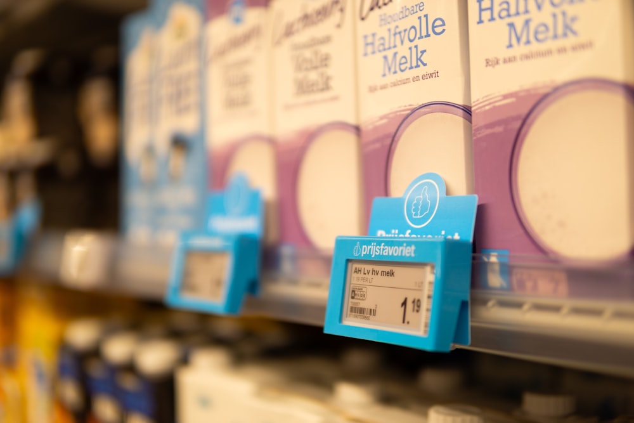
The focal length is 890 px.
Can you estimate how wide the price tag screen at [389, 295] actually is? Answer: around 1.6 in
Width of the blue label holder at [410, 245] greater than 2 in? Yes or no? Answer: yes
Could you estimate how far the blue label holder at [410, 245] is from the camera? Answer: around 15.5 in
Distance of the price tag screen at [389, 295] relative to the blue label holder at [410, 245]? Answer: around 1.0 in
